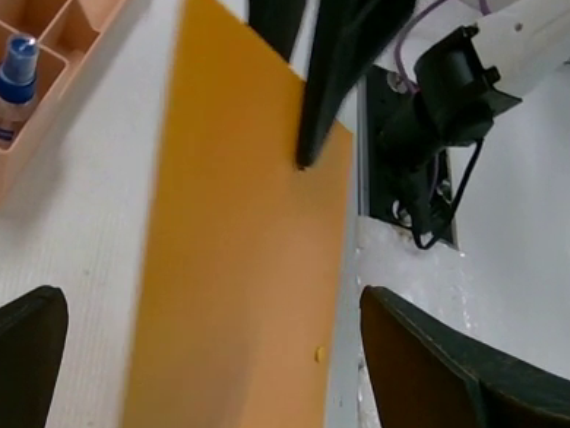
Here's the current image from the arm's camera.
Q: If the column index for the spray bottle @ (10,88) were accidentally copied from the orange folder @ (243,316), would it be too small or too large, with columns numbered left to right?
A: too large
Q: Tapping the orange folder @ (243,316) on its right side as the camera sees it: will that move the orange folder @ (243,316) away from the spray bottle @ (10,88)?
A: no
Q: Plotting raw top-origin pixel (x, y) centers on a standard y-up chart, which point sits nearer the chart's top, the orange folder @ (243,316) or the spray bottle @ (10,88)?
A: the orange folder
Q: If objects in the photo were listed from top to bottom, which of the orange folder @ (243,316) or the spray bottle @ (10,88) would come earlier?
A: the spray bottle
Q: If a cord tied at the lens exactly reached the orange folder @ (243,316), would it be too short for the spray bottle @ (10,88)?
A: yes
